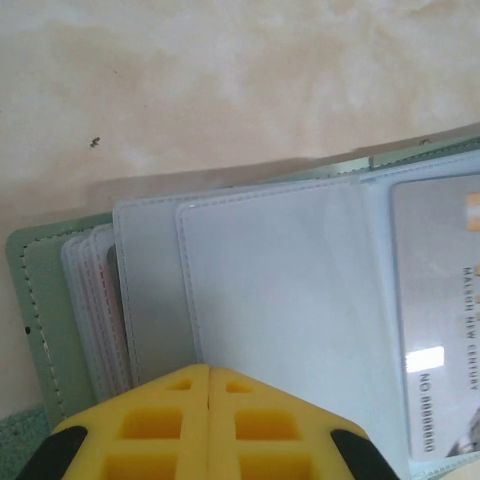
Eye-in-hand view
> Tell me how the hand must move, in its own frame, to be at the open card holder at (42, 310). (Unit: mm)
39 left, 17 up, 7 forward
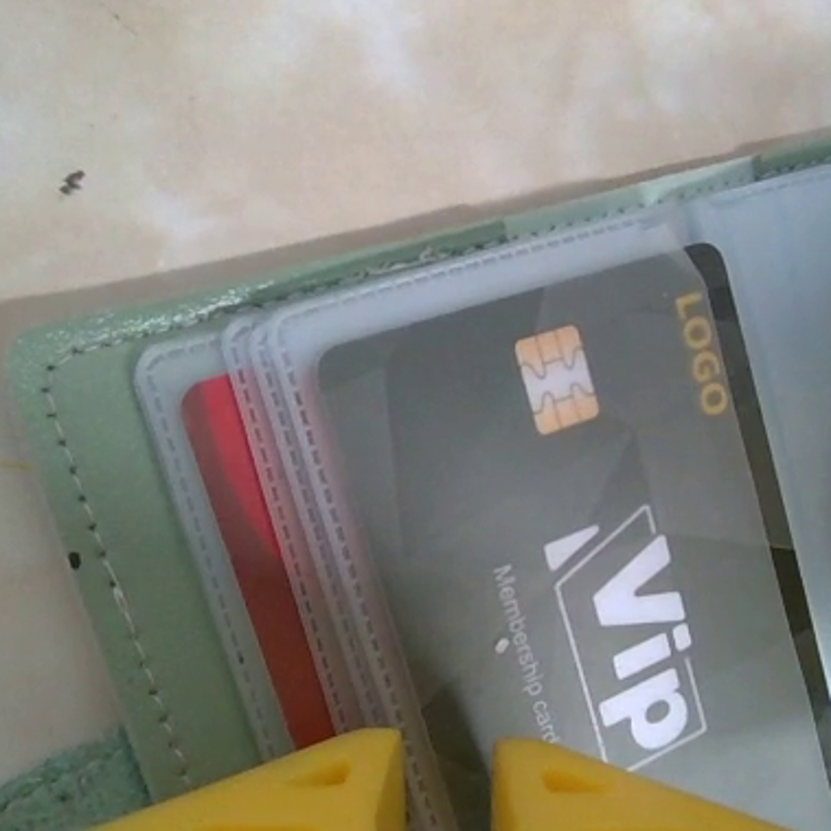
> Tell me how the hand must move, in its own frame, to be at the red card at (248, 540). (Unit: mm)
21 left, 26 up, 7 forward
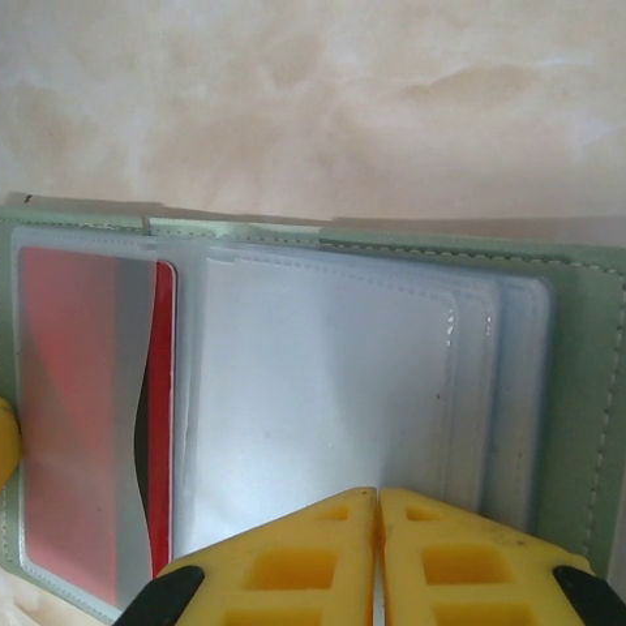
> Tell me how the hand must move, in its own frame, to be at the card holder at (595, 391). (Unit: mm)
34 right, 26 up, 0 forward
